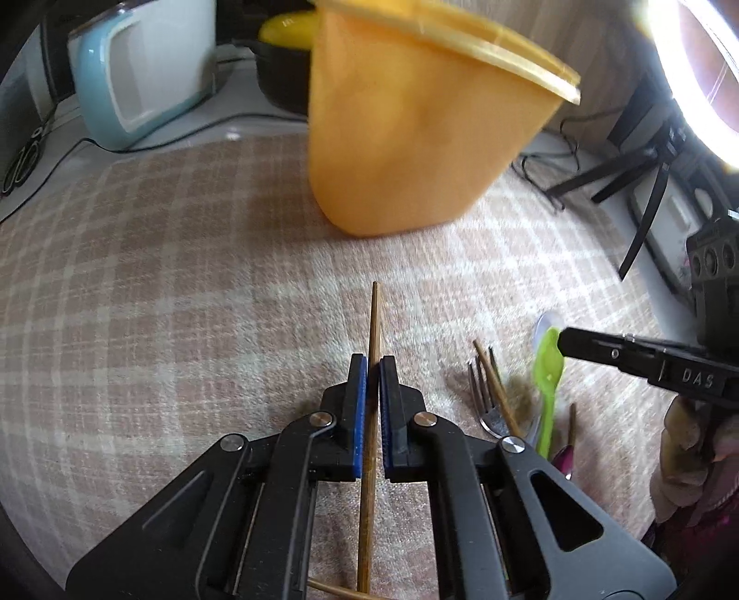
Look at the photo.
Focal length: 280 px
At what distance from the camera does the spot at (336,206) appear, in inches? Return JSON.
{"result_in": 6.3}
is the green spoon at pixel (548,365) nearer to camera compared to the yellow container at pixel (416,139)
Return JSON.
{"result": false}
whats closer to the camera the checked cloth at pixel (162,277) or the black pot at pixel (282,60)
Return JSON.
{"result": "checked cloth"}
How far is the purple spoon at pixel (566,457) to the green spoon at pixel (548,365), in inches? Return JSON.
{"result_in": 2.7}
distance from camera to the metal fork at pixel (483,397), in inches? Return JSON.
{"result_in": 5.8}
Report the point-to-point distance between the metal fork at pixel (483,397) and the yellow container at pixel (416,139). Answer in inches. Return JSON.
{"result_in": 5.5}
I'm wondering how far the black pot at pixel (282,60) is from the checked cloth at pixel (162,277). Answer in inches. Return JSON.
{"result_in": 7.7}
